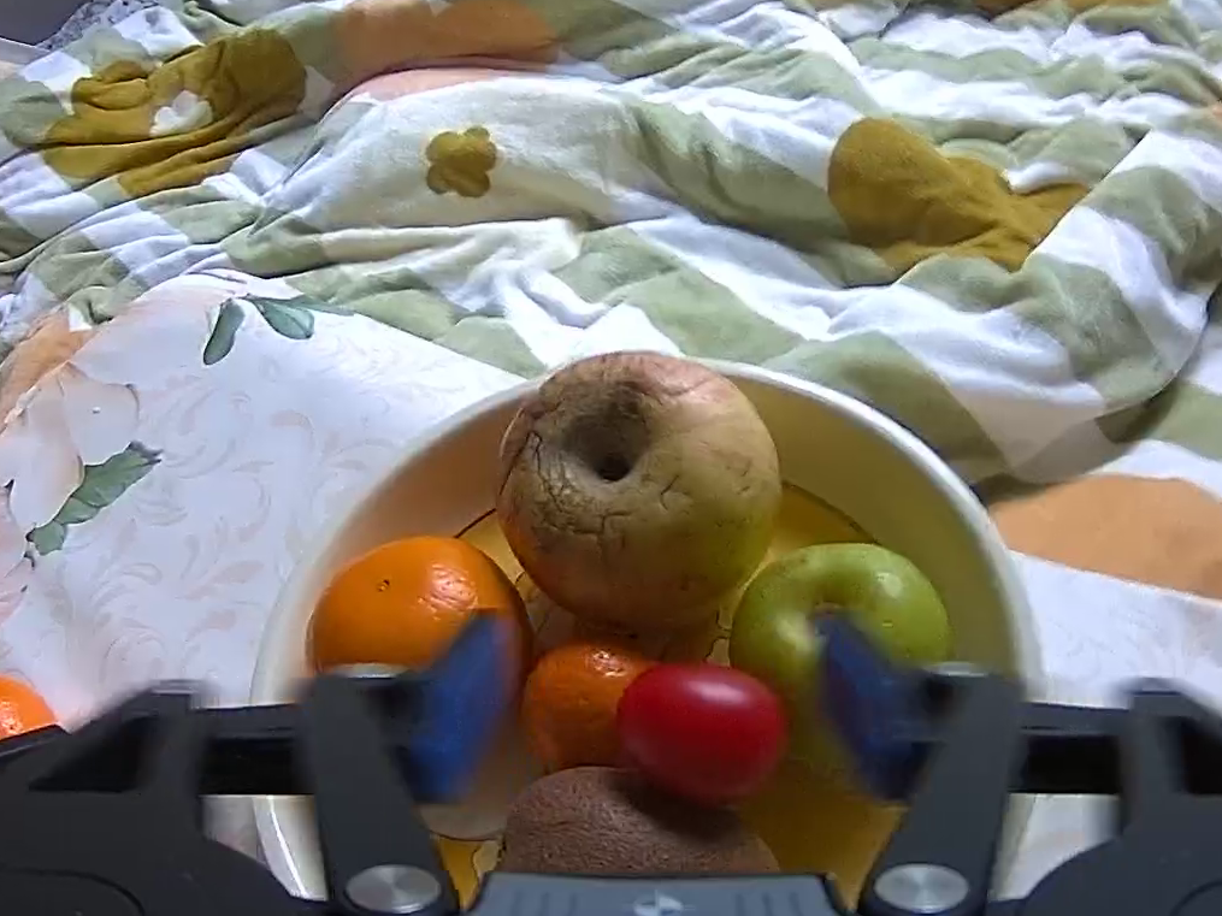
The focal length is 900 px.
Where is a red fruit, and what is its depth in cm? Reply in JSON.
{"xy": [704, 732], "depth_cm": 17.6}
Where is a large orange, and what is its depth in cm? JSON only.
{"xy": [397, 602], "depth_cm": 20.7}
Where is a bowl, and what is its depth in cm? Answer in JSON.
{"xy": [859, 477], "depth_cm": 24.7}
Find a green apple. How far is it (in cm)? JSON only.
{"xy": [872, 586], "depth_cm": 19.2}
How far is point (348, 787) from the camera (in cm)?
7.1
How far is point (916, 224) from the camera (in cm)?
58.0
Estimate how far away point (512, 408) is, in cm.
26.7
